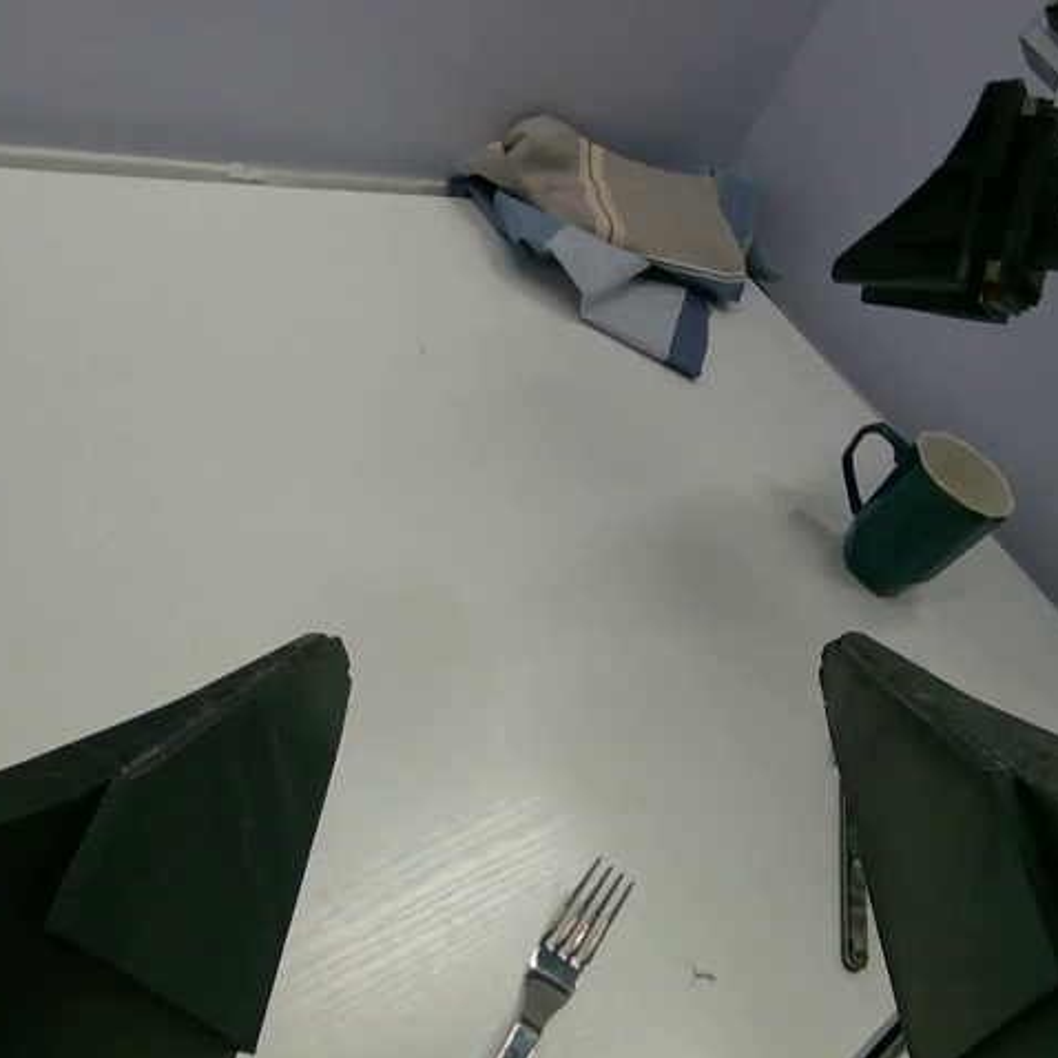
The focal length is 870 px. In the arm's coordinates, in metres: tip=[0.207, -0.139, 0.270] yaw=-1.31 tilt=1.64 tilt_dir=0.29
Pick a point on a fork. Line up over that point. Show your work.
Fork: at (574, 935)
Going straight down, the gripper lands at: (306, 1028)
Offset right in the picture ≈ 0.109 m
Offset up in the picture ≈ 0.051 m
Picture right, in the arm's axes = (cos(yaw), sin(yaw)) = (cos(-1.31), sin(-1.31)) = (0.258, -0.966)
Picture up, in the arm's axes = (-sin(yaw), cos(yaw)) = (0.966, 0.258)
Move = offset right · picture right + offset up · picture up = 0.109 · (0.258, -0.966) + 0.051 · (0.966, 0.258) = (0.077, -0.092) m
New position = tip + move = (0.207, -0.139) + (0.077, -0.092) = (0.284, -0.231) m
Length of the move = √(0.077² + (-0.092)²) = 0.120 m
Lined up before moving (within 0.02 m)? 0.120 ≥ 0.02, so no
